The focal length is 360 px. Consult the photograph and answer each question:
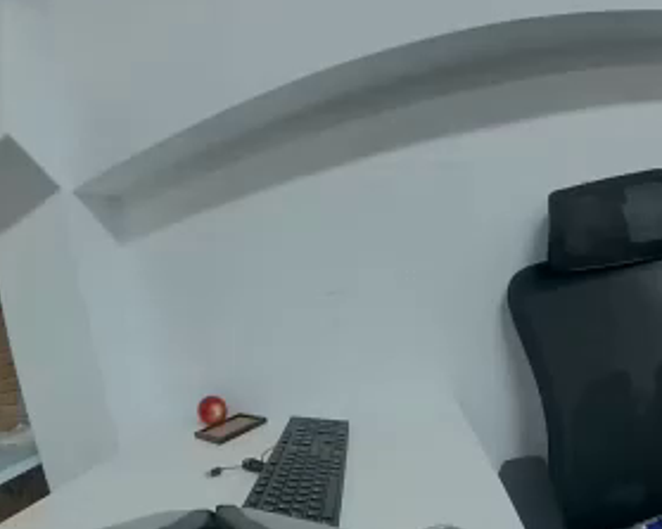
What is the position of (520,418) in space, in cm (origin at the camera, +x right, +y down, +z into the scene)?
(47.7, 34.7, 82.9)

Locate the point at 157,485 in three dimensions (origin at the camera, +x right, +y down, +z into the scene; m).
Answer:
(-0.305, 0.418, 0.537)

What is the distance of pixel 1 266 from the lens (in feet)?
2.80

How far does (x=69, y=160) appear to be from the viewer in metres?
0.83

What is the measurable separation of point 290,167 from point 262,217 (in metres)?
0.15

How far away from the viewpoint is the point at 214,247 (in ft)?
3.10

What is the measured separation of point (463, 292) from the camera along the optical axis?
0.86 meters

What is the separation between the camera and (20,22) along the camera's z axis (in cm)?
76.6

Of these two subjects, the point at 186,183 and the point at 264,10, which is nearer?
the point at 264,10

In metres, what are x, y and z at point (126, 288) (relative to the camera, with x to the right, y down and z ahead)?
(-0.614, 0.059, 0.971)

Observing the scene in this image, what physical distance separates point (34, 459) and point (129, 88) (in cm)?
126.1

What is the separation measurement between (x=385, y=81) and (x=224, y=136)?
16.39 inches

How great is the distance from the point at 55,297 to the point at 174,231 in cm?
40.5

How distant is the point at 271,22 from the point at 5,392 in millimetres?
1762

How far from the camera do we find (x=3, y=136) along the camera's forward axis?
0.66 meters

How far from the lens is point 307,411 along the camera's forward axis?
89.1 centimetres

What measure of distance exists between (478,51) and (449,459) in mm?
854

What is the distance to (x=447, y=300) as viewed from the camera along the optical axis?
0.87m

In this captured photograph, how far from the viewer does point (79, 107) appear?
83.4cm

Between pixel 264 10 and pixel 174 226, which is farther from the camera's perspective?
pixel 174 226
